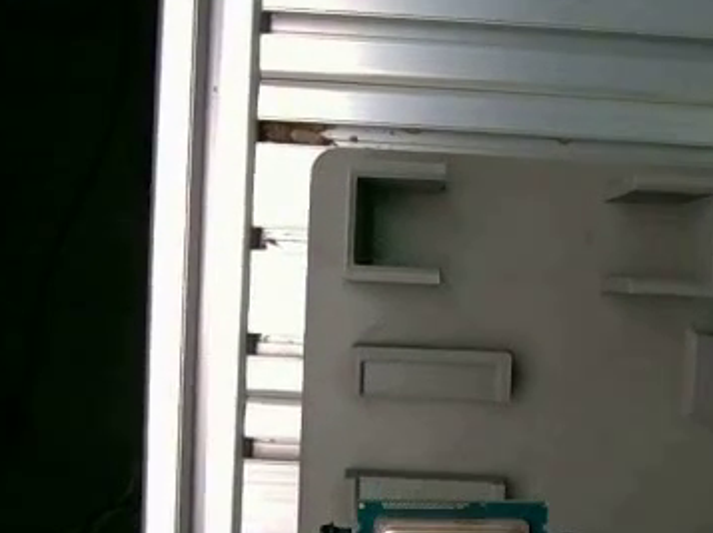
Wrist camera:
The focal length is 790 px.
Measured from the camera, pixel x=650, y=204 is 28.3cm away.
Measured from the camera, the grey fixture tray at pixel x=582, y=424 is 28.6cm away.
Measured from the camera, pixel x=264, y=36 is 30.3cm away.
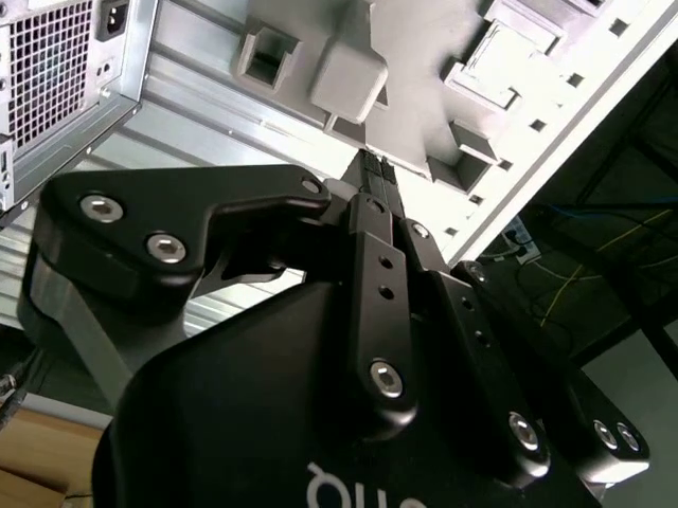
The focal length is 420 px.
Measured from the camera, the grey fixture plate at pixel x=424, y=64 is 30.5cm away.
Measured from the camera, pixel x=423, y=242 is 13.1cm away.
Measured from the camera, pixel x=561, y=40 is 27.8cm away.
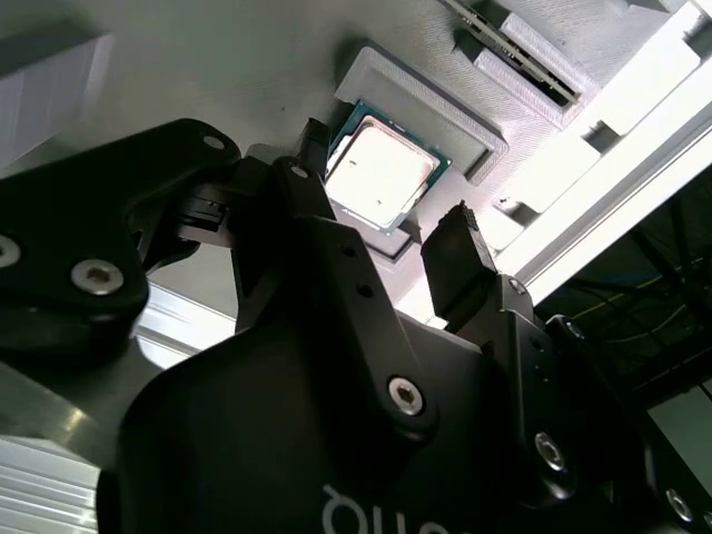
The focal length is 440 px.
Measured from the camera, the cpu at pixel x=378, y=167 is 14.9cm away.
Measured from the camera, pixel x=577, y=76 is 11.9cm away.
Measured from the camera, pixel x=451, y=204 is 17.3cm away.
